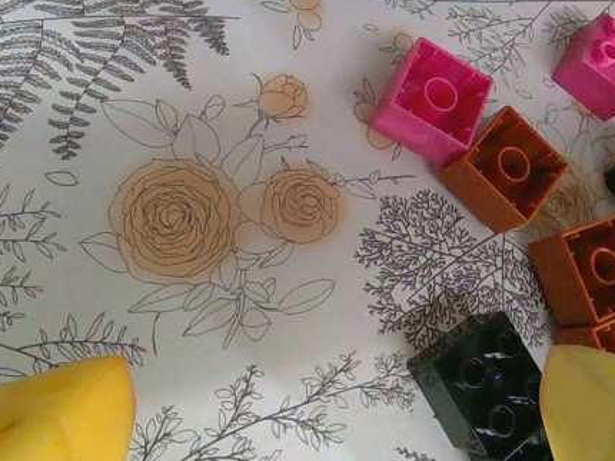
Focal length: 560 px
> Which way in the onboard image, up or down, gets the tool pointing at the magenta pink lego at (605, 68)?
Up
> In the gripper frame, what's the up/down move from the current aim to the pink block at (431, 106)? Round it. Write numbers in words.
One centimetre up
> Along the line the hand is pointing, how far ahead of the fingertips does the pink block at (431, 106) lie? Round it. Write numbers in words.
Eleven centimetres
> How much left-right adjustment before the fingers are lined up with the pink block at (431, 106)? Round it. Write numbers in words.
Three centimetres right
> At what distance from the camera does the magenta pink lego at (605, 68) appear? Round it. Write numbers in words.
Twenty-three centimetres
